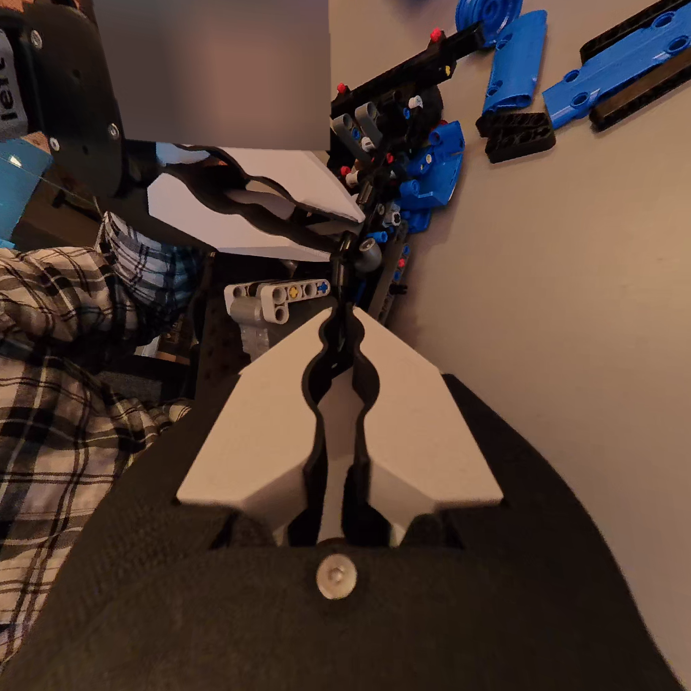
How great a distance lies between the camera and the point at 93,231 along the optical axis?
8.309 ft

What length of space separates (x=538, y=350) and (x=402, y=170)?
0.344 feet

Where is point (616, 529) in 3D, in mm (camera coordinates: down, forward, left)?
(59, 110, -86)

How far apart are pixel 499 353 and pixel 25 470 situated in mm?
307

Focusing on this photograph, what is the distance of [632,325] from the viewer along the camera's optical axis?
0.403ft

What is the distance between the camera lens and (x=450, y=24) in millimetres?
243

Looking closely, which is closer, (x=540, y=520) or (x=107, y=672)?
(x=107, y=672)

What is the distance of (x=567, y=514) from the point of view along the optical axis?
0.06 meters

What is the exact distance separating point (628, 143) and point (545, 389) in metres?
0.11

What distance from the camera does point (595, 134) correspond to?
152 millimetres

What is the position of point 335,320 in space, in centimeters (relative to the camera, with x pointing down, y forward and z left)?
(-0.9, 12.2, 0.4)

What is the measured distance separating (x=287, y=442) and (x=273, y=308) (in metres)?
0.07

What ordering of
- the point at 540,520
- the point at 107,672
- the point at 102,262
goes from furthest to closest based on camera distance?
the point at 102,262 > the point at 540,520 > the point at 107,672

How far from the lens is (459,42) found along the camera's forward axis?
15.0 centimetres

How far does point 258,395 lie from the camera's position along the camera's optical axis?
0.09 metres

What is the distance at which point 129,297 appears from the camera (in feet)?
1.24

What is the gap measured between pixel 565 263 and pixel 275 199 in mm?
147

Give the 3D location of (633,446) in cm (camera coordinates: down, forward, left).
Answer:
(3.3, 11.3, -9.4)

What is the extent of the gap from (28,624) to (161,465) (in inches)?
9.10

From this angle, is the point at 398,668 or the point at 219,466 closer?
the point at 398,668

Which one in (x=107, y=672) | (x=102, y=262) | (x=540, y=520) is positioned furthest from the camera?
(x=102, y=262)

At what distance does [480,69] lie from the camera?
210 mm

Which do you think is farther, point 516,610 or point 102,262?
point 102,262
